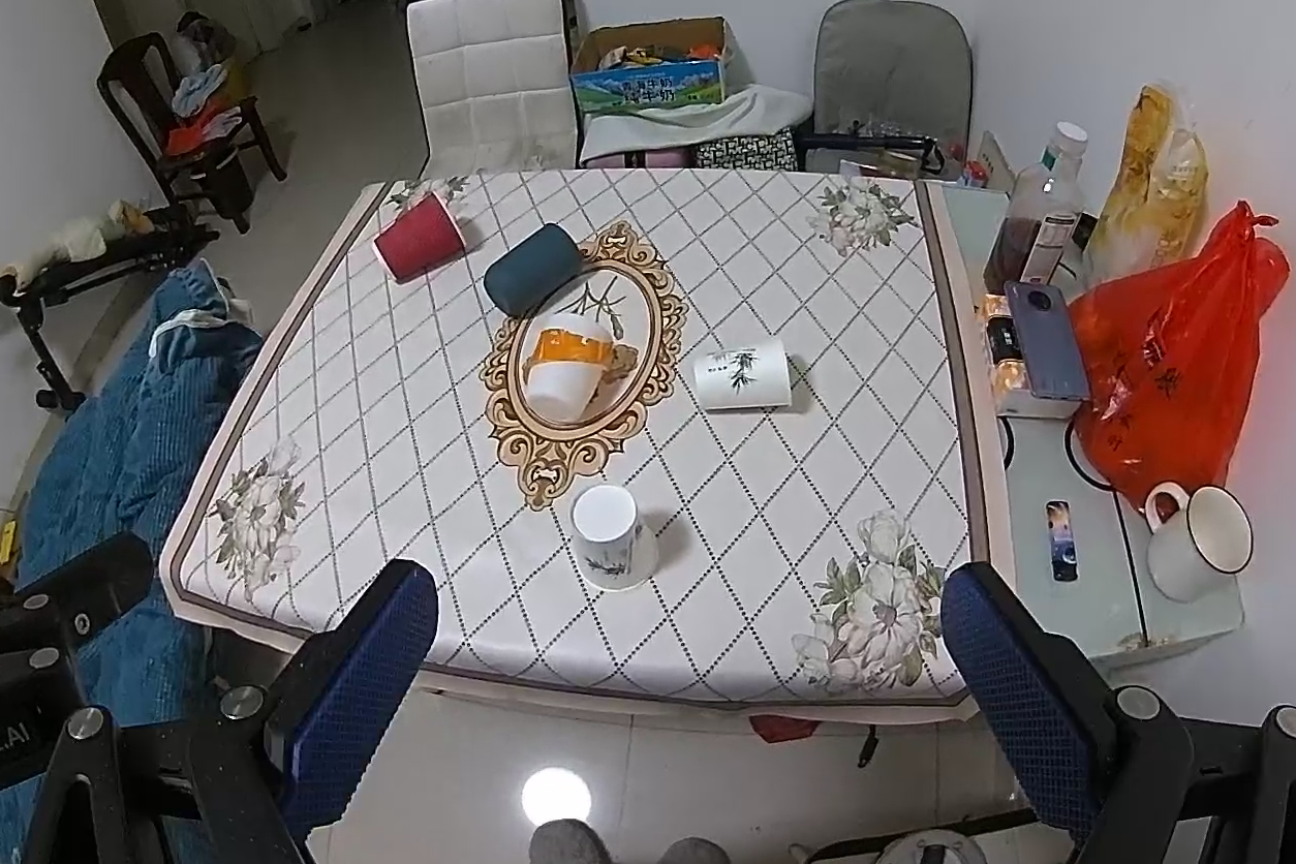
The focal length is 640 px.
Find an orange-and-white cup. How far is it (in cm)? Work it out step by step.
Pixel: (574, 349)
Edge pixels: (532, 352), (599, 383)
Span in the image = √((599 - 532)² + (383 - 352)²) = 74 px
True span ≈ 8.0 cm
Depth = focal length × true span / span in the image = 640 × 8.0 / 74 = 69.2 cm
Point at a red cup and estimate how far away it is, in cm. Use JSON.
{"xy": [424, 237], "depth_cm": 79.7}
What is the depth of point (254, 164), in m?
2.494
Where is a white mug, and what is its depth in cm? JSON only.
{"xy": [1205, 541], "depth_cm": 46.2}
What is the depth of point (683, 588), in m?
0.564
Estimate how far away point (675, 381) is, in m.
0.699
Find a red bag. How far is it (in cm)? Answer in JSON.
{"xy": [1170, 340], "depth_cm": 50.1}
